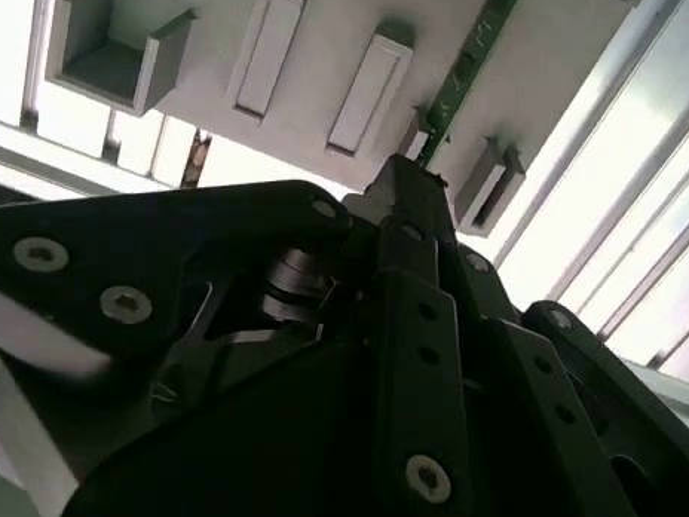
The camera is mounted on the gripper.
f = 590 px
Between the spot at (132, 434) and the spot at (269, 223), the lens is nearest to the spot at (132, 434).
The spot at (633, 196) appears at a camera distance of 11.0 in.
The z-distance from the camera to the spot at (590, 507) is 2.7 in.
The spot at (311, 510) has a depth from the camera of 2.6 in.
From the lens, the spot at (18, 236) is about 3.0 in away.
